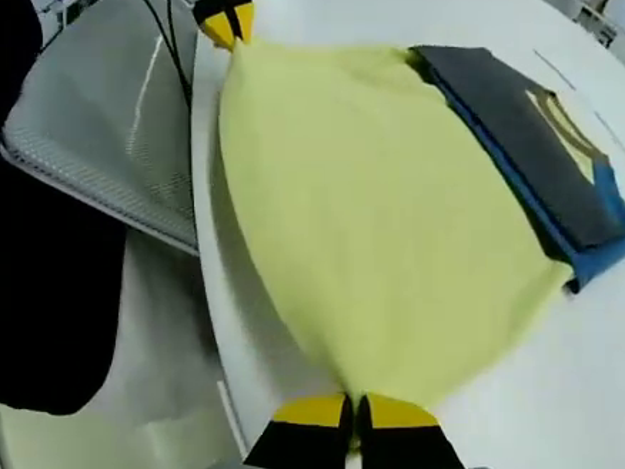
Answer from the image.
- distance the surface at (x=341, y=425) to the surface at (x=391, y=180): 18.0 cm.
- distance from camera to the surface at (x=467, y=190): 21.6 cm.
- the surface at (x=174, y=180) z distance from camera: 25.6 cm.
- camera-to-surface at (x=391, y=180) distance: 22.2 cm.
- distance camera to the surface at (x=591, y=308): 17.0 cm.
- deeper object, the surface at (x=341, y=425) vs the surface at (x=510, y=243): The surface at (x=510, y=243).
